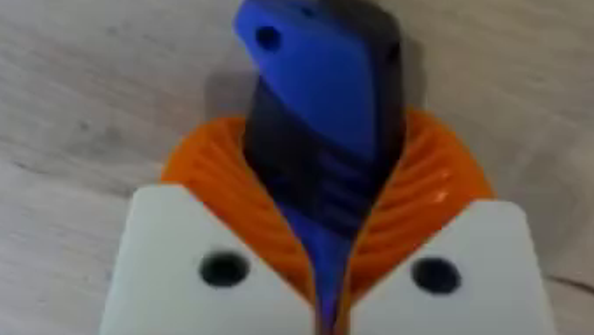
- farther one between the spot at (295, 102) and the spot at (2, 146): the spot at (2, 146)
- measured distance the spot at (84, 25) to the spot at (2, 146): 5.4 cm
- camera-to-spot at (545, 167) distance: 22.1 cm
